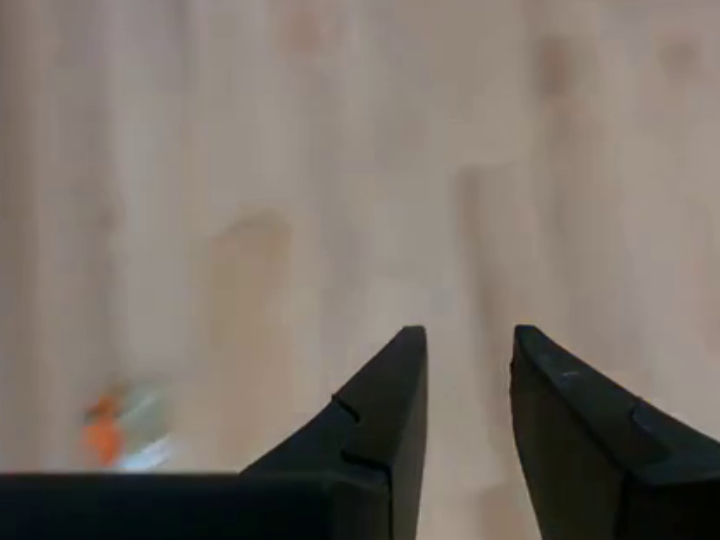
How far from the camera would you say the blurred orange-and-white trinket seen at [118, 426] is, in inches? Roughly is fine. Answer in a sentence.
Its depth is about 11 in.
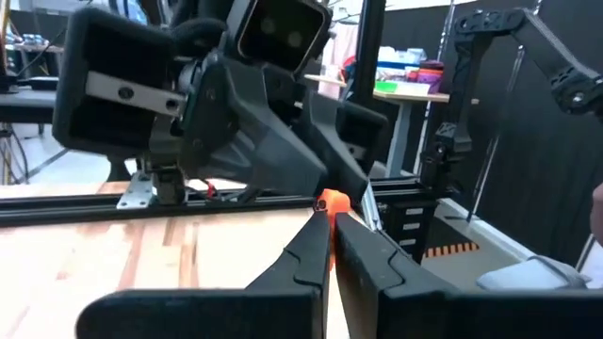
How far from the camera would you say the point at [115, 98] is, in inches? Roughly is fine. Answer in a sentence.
Its depth is about 5 in.
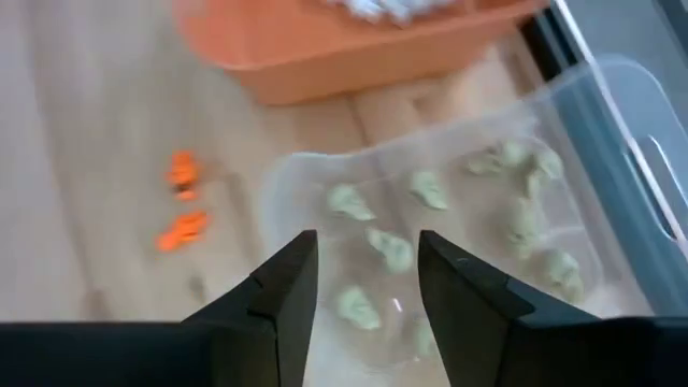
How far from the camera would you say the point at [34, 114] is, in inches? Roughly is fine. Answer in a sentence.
Its depth is about 10 in.
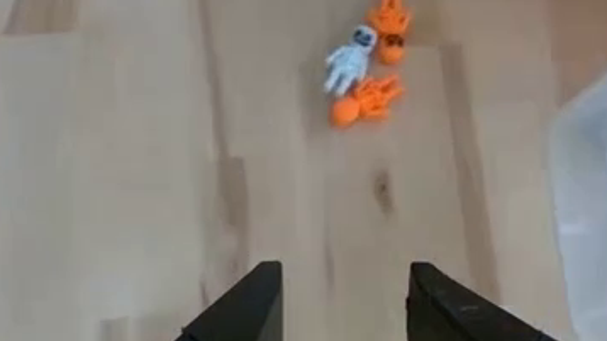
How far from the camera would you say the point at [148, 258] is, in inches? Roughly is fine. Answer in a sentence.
Its depth is about 9 in.
